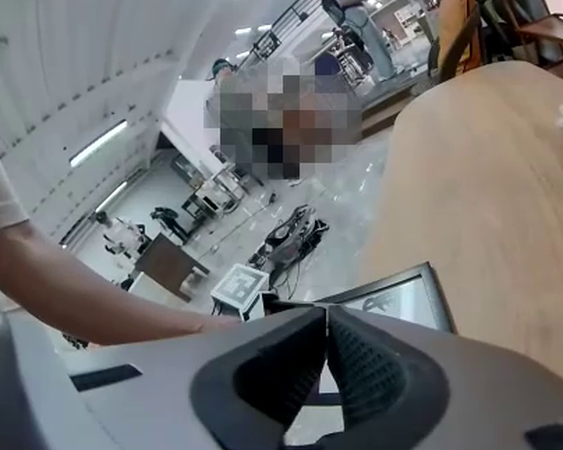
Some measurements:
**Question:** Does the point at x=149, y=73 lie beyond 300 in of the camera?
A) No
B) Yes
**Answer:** A

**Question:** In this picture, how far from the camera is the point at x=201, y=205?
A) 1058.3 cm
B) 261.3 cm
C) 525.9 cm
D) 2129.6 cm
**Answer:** C

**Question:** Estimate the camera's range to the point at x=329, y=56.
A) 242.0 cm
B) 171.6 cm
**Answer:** A

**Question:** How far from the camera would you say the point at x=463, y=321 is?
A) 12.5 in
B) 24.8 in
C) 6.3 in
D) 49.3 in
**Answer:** C

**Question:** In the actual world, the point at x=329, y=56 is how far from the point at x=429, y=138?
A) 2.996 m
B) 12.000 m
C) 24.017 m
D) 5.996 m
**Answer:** A

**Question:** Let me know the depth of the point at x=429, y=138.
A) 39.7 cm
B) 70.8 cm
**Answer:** A

